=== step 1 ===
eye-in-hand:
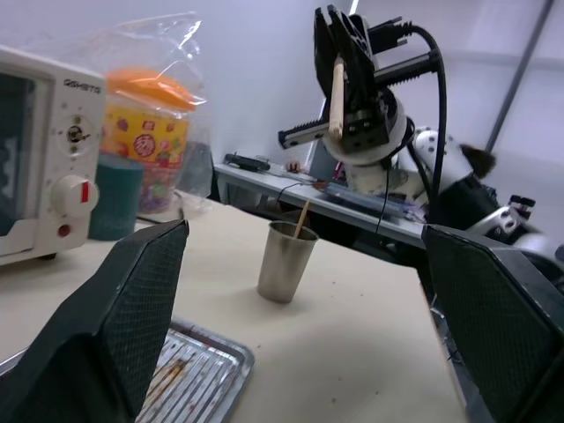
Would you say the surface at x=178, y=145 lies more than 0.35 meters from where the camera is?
yes
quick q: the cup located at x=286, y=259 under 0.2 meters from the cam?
no
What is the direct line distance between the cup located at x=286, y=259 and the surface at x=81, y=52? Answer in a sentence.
They're about 0.428 meters apart.
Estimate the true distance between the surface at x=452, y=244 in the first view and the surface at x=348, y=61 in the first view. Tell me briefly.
0.191 meters or so.
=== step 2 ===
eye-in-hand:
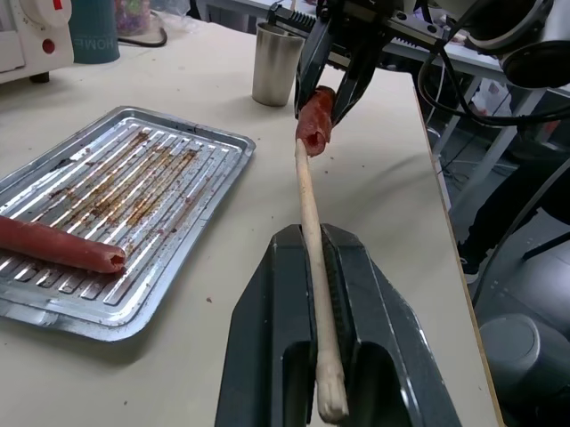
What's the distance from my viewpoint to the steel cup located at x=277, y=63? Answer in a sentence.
The steel cup located at x=277, y=63 sits about 0.403 meters away.
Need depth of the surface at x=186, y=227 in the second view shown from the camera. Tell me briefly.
Around 0.232 meters.
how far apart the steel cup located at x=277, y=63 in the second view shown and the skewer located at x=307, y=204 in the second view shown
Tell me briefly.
Roughly 0.346 meters.
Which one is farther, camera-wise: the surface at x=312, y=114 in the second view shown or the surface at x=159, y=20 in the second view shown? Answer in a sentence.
The farther one is the surface at x=159, y=20 in the second view shown.
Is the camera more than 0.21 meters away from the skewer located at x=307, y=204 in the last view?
no
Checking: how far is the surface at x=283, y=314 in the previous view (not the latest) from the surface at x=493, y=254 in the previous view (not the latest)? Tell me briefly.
~0.339 meters
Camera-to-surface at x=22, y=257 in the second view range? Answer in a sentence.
It's 0.191 meters away.
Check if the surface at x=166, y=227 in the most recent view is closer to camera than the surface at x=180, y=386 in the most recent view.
no
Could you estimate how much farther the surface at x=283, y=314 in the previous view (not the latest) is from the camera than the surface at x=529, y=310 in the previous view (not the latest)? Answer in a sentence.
The surface at x=283, y=314 in the previous view (not the latest) is farther by 0.331 meters.
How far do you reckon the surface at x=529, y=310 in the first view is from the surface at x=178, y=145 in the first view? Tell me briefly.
roughly 0.550 meters
